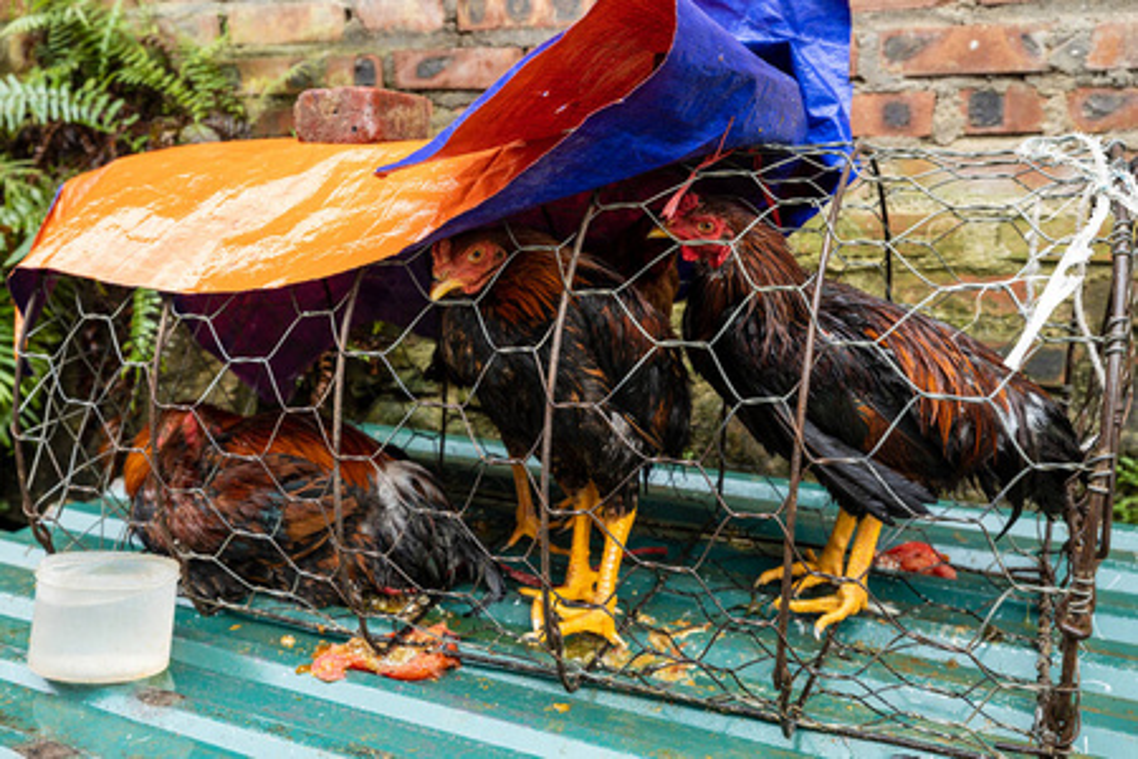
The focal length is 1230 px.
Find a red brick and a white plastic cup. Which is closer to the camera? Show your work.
Red brick: at (964, 49), depth ~ 147.8 cm
White plastic cup: at (102, 616), depth ~ 102.8 cm
Compare the depths: 102.8 < 147.8
Closer to the camera: white plastic cup
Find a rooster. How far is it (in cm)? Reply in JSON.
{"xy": [861, 395], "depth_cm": 109.3}
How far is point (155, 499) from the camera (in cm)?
119.8
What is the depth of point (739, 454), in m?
1.622
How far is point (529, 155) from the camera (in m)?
1.016
